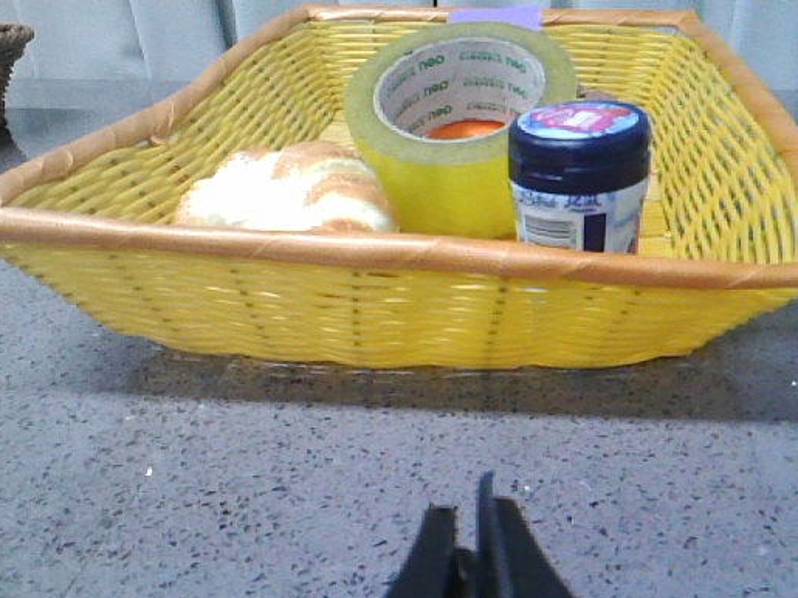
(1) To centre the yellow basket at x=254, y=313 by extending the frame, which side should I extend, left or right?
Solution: left
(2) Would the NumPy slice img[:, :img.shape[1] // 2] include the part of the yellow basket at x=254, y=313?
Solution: yes
